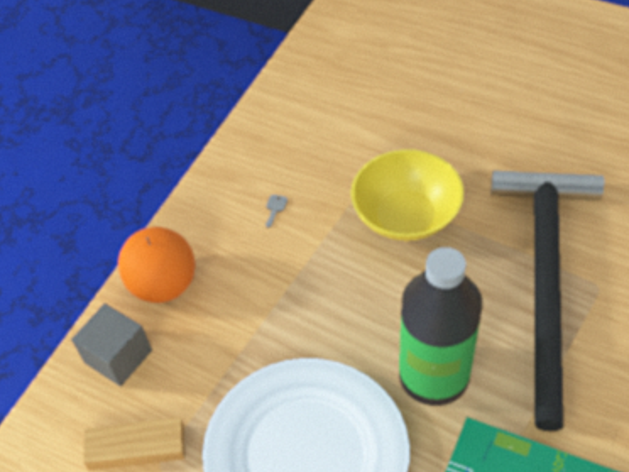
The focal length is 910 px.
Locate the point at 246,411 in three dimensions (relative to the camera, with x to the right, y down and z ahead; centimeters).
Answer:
(-6.4, 16.4, 83.6)

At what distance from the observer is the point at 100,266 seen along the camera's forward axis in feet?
5.83

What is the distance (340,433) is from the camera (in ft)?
2.71

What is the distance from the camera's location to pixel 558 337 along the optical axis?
0.85m

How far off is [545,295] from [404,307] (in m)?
0.19

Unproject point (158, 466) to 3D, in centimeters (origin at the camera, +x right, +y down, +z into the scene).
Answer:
(-14.4, 21.2, 82.0)

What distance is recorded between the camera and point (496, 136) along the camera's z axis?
1.03 m

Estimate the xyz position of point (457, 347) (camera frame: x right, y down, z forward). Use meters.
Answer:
(0.118, 0.093, 0.757)

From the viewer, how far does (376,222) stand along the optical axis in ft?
3.15

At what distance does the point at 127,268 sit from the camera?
88.3 cm

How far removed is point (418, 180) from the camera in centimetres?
98.7

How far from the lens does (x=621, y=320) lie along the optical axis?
884mm

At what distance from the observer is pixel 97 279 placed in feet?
5.77
